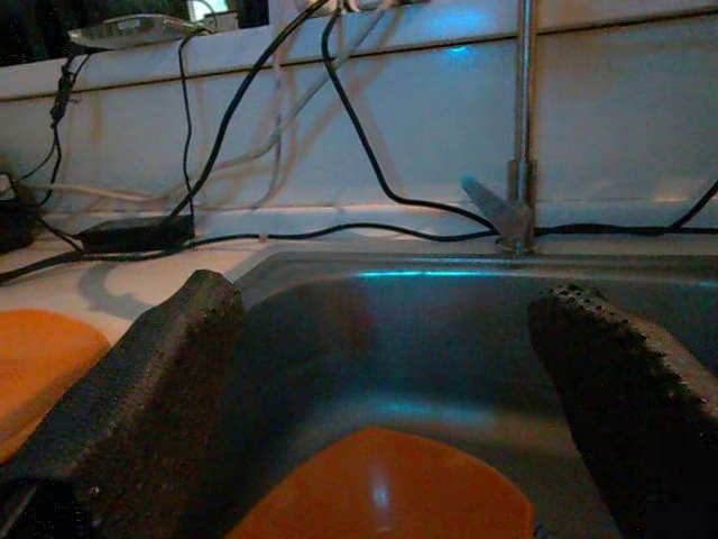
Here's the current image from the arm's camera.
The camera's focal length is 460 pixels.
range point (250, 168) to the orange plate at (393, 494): 394 mm
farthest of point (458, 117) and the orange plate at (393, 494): Point (458, 117)
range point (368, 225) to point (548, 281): 212 mm
